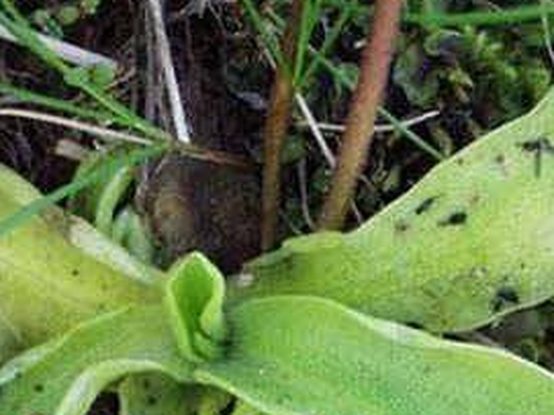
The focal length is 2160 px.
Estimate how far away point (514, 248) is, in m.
0.216
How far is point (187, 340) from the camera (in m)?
0.214
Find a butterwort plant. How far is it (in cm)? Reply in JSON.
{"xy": [256, 399], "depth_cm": 20.9}
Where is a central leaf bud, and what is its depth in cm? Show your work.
Position in the image: (197, 307)
Edge pixels: (189, 254), (203, 360)
Apparent size = √((203 - 189)² + (360 - 254)²) = 107 px
Physical size ≈ 1.1 cm
Distance from the camera = focal length × physical size / apparent size = 2160 × 1.1 / 107 = 22.2 cm
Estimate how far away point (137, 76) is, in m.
0.225
